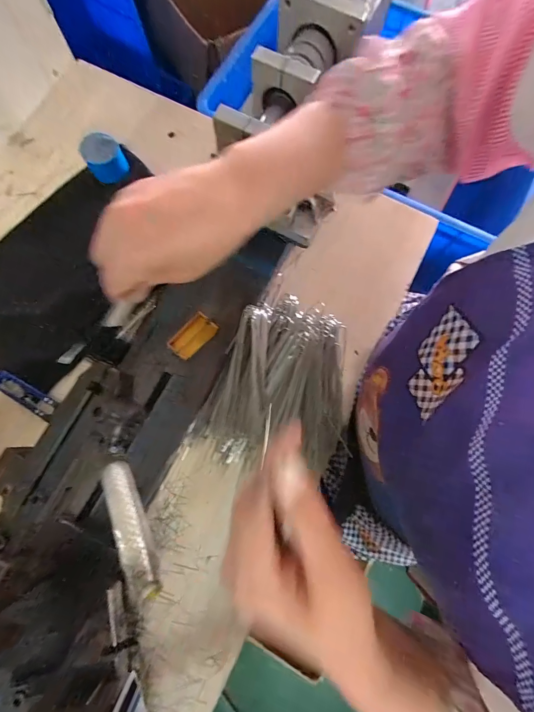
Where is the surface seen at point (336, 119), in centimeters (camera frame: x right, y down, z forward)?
(4.5, -15.4, 21.2)

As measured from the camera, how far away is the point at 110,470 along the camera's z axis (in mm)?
216

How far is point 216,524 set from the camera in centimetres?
37.5

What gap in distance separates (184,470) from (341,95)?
1.235 ft

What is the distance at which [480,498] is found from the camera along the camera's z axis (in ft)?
0.56

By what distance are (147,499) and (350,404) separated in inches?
10.22

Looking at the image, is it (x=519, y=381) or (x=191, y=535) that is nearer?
(x=519, y=381)

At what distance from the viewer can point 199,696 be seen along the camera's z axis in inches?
13.24

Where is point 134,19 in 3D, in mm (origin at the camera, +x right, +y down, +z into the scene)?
(-372, -950, 922)

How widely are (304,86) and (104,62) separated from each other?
3.815 feet

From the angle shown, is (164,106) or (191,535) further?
(164,106)

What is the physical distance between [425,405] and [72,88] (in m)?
0.65

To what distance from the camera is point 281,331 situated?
1.221 ft

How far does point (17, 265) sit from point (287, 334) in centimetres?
41.0

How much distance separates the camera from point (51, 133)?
0.48 meters

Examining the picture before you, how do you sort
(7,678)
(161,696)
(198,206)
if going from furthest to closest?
(161,696) > (7,678) > (198,206)

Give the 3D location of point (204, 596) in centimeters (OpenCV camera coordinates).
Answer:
(-6.8, 26.2, 35.6)

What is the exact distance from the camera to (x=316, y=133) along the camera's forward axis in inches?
8.51

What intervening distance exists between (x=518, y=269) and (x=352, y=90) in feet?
0.50

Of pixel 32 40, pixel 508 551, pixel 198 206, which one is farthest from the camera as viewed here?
pixel 32 40

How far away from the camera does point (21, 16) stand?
0.43 m

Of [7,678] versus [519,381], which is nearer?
[519,381]

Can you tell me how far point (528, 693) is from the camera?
0.491 ft
